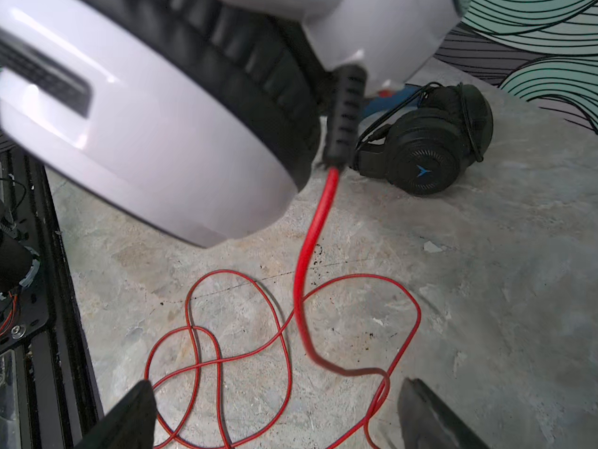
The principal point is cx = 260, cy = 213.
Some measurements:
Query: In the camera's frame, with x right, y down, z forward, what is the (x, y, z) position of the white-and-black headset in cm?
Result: (-2.0, -2.8, 5.7)
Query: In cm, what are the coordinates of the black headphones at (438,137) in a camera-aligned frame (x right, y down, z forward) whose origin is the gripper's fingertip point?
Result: (18.4, -13.2, 26.7)
